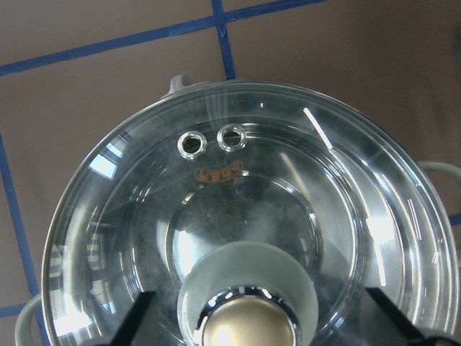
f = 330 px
Operator: Would you say the lid at <319, 205> is less than 300 millimetres from the gripper's fingertips? True or false?
Robot: True
